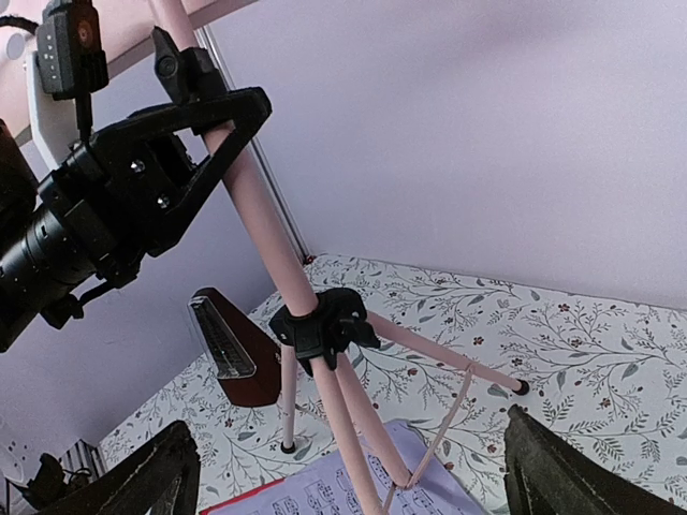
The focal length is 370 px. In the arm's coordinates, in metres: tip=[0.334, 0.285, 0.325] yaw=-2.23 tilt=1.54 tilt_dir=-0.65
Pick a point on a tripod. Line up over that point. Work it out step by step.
Tripod: pixel (316, 326)
Spot straight below the gripper: below the image
Error right in the image ≈ -0.030 m
Error up in the image ≈ 0.106 m
Image right, in the arm's axes = (cos(yaw), sin(yaw)) = (cos(-2.23), sin(-2.23)) = (-0.612, -0.790)
Image up, in the arm's axes = (-sin(yaw), cos(yaw)) = (0.790, -0.612)
Move = error right * image right + error up * image up = -0.030 * (-0.612, -0.790) + 0.106 * (0.790, -0.612) = (0.102, -0.041) m
Target = tip + move = (0.334, 0.285) + (0.102, -0.041) = (0.436, 0.244) m
Distance to move = sqrt(0.102^2 + (-0.041)^2) = 0.110 m
Lined up before the move (within 0.02 m)? 0.110 >= 0.02, so no
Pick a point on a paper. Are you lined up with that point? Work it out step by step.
Paper: pixel (320, 490)
Spot straight below the gripper: below the image
Error right in the image ≈ -0.151 m
Error up in the image ≈ 0.151 m
Image right, in the arm's axes = (cos(yaw), sin(yaw)) = (cos(-2.23), sin(-2.23)) = (-0.612, -0.790)
Image up, in the arm's axes = (-sin(yaw), cos(yaw)) = (0.790, -0.612)
Move = error right * image right + error up * image up = -0.151 * (-0.612, -0.790) + 0.151 * (0.790, -0.612) = (0.212, 0.027) m
Target = tip + move = (0.334, 0.285) + (0.212, 0.027) = (0.546, 0.312) m
Distance to move = sqrt(0.212^2 + 0.027^2) = 0.214 m
Lined up (within 0.02 m)? 0.214 >= 0.02, so no
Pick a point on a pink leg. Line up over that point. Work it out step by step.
Pink leg: pixel (363, 413)
Spot straight below the gripper: below the image
Error right in the image ≈ -0.037 m
Error up in the image ≈ 0.122 m
Image right, in the arm's axes = (cos(yaw), sin(yaw)) = (cos(-2.23), sin(-2.23)) = (-0.612, -0.790)
Image up, in the arm's axes = (-sin(yaw), cos(yaw)) = (0.790, -0.612)
Move = error right * image right + error up * image up = -0.037 * (-0.612, -0.790) + 0.122 * (0.790, -0.612) = (0.119, -0.045) m
Target = tip + move = (0.334, 0.285) + (0.119, -0.045) = (0.453, 0.240) m
Distance to move = sqrt(0.119^2 + (-0.045)^2) = 0.127 m
Lined up before the move (within 0.02 m)? 0.127 >= 0.02, so no
